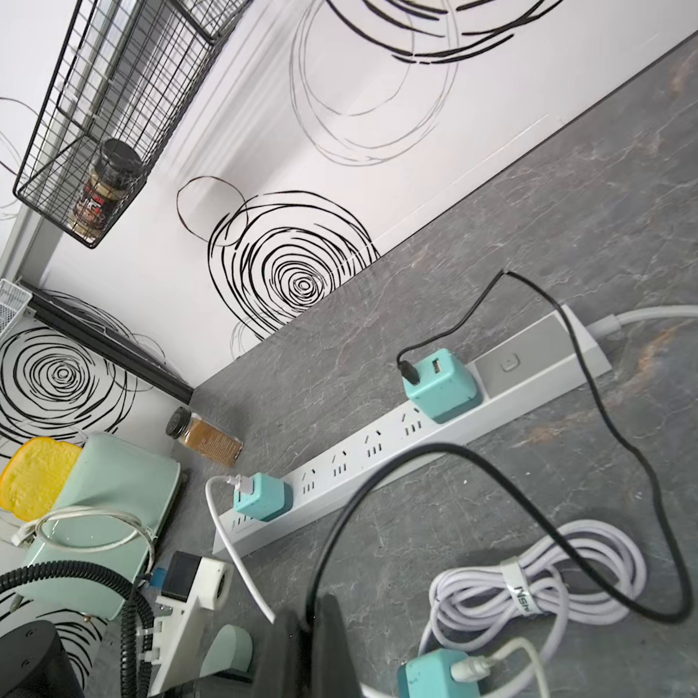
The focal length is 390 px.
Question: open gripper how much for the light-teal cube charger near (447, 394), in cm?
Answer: about 4.7 cm

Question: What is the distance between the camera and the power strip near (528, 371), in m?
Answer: about 0.296 m

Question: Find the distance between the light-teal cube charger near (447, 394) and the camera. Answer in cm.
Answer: about 30.5 cm

